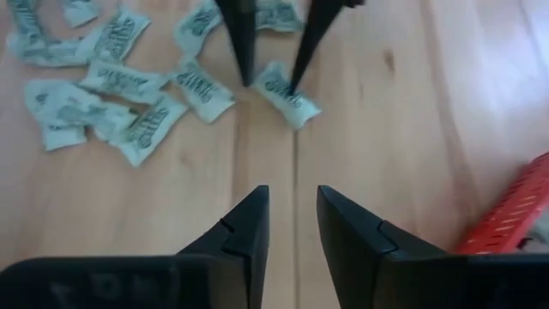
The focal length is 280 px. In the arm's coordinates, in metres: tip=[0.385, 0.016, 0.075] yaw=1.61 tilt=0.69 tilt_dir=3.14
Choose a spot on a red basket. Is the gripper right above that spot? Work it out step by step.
Red basket: at (494, 237)
Going straight down, the gripper lands at: (285, 220)
Gap right in the image ≈ 0.118 m
Gap up in the image ≈ -0.013 m
Image right, in the arm's axes = (cos(yaw), sin(yaw)) = (cos(1.61), sin(1.61)) = (-0.039, 0.999)
Image up, in the arm's axes = (-sin(yaw), cos(yaw)) = (-0.999, -0.039)
Move = gap right × image right + gap up × image up = 0.118 × (-0.039, 0.999) + (-0.013) × (-0.999, -0.039) = (0.008, 0.118) m
New position = tip + move = (0.385, 0.016) + (0.008, 0.118) = (0.393, 0.134) m
Length of the move = √(0.008² + 0.118²) = 0.118 m
Lined up (within 0.02 m)? 0.118 ≥ 0.02, so no
